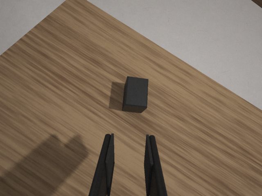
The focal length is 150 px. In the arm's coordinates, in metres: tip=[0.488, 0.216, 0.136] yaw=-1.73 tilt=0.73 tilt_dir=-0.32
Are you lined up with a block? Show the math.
Block: pixel (135, 95)
Spot straight below the gripper: (118, 146)
Offset right in the image ≈ 0.012 m
Offset up in the image ≈ 0.055 m
Image right, in the arm's axes = (cos(yaw), sin(yaw)) = (cos(-1.73), sin(-1.73)) = (-0.159, -0.987)
Image up, in the arm's axes = (-sin(yaw), cos(yaw)) = (0.987, -0.159)
Move = offset right · image right + offset up · image up = 0.012 · (-0.159, -0.987) + 0.055 · (0.987, -0.159) = (0.052, -0.021) m
Goal = tip + move = (0.488, 0.216) + (0.052, -0.021) = (0.540, 0.195) m
Length of the move = √(0.052² + (-0.021)²) = 0.056 m
Lined up (within 0.02 m)? 0.056 ≥ 0.02, so no
